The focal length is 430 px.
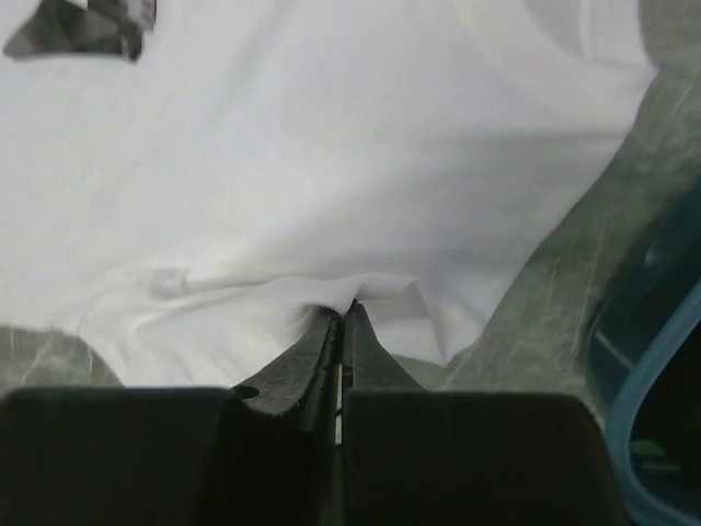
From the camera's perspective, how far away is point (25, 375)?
24.6 cm

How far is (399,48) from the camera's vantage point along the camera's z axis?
0.199 m

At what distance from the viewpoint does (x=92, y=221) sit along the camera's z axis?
216 mm

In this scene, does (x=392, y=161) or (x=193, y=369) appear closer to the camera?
(x=392, y=161)

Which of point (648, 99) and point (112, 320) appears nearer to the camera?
point (648, 99)

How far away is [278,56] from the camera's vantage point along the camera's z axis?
0.196m

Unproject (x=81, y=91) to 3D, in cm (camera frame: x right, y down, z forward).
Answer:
(-12.7, -7.7, 19.5)

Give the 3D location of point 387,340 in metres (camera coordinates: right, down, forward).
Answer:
(0.015, 0.044, 0.240)

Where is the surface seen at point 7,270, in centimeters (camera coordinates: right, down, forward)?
(-18.4, 0.5, 22.2)

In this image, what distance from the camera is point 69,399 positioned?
0.110ft

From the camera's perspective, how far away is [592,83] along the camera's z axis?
0.687 feet

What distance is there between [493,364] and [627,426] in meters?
0.087

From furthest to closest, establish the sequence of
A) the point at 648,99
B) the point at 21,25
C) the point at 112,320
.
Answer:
the point at 112,320
the point at 648,99
the point at 21,25

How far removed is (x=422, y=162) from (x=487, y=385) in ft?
0.479

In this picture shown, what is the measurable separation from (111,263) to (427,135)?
0.177m

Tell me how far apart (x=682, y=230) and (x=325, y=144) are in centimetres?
19.8

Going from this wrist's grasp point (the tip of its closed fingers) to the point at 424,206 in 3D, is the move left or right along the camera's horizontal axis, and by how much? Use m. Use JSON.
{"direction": "right", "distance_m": 0.039}

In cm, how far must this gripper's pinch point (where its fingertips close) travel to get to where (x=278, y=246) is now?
9.0

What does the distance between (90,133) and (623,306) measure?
0.959 feet

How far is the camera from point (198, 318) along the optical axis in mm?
232

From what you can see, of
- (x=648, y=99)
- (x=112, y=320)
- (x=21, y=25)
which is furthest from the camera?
(x=112, y=320)

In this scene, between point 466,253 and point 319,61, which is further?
point 466,253

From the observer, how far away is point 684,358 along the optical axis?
226 mm

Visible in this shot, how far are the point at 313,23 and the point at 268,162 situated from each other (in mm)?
66

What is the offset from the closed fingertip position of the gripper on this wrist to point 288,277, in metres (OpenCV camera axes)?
(-0.033, -0.009, 0.084)

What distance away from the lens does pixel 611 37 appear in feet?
0.665

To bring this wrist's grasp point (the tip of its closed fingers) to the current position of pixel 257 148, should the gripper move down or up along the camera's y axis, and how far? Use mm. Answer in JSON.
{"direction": "up", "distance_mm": 73}
